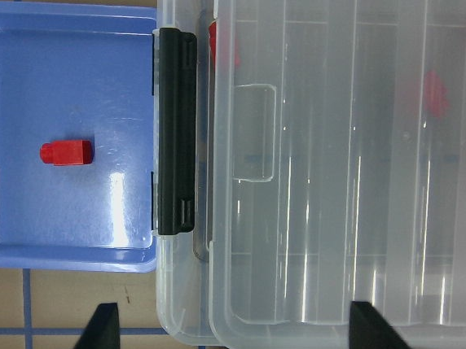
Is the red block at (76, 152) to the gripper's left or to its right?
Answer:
Left, judging by the image.
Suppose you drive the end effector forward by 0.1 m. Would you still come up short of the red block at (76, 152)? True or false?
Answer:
True
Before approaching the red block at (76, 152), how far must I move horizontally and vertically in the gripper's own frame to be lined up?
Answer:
Go 0.175 m to the left and 0.047 m up.
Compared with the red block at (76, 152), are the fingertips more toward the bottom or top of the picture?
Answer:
The fingertips are nearer the bottom of the picture than the red block at (76, 152).
